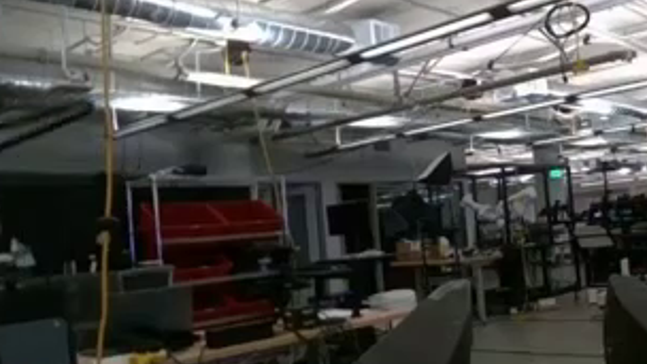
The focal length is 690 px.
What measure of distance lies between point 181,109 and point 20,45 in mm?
1197

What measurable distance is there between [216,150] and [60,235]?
131.5 cm

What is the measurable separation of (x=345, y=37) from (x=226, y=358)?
3.168 meters

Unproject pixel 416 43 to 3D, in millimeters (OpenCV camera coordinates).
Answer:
(750, -1100, 5428)

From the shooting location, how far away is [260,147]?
19.484ft

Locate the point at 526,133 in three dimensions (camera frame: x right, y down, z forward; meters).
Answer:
(1.709, -0.413, 5.562)

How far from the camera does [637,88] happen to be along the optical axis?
5.181 metres

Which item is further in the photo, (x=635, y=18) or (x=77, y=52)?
(x=77, y=52)

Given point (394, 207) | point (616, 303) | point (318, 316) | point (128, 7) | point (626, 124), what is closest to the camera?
point (616, 303)

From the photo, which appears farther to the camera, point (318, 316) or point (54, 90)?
point (54, 90)

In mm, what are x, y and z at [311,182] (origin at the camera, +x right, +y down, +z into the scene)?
(-67, 2, 5922)

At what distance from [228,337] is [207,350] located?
0.147 m

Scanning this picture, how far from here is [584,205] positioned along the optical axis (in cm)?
540.8

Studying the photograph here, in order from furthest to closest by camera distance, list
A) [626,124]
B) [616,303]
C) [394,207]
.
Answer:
[394,207] → [626,124] → [616,303]

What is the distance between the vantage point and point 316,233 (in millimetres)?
5814

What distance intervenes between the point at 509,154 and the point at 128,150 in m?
3.098

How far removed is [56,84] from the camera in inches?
216.41

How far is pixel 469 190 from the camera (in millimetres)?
5772

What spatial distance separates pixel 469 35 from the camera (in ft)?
17.695

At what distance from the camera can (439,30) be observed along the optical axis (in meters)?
5.270

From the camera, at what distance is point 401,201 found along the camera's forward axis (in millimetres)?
5884

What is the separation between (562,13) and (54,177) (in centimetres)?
393.8

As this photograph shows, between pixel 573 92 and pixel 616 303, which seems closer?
pixel 616 303
